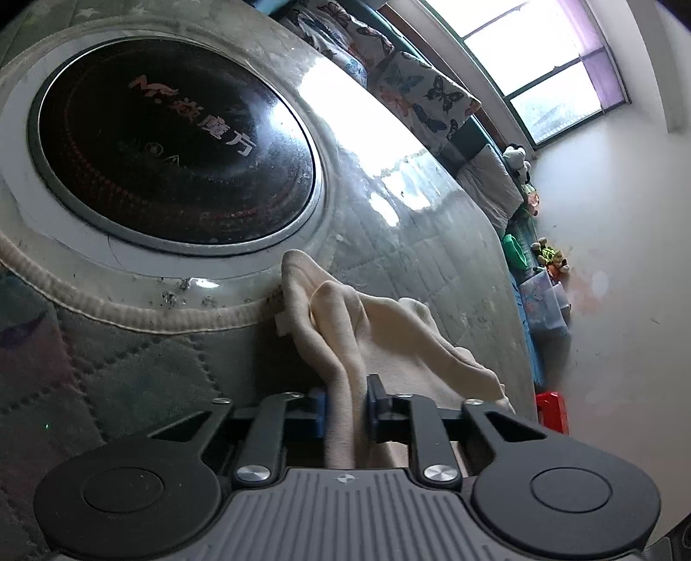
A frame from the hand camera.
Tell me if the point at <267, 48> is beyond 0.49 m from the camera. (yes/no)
no

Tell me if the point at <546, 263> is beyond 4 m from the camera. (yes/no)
no

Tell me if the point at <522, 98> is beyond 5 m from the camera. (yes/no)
no

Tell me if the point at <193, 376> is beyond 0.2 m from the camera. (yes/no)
no

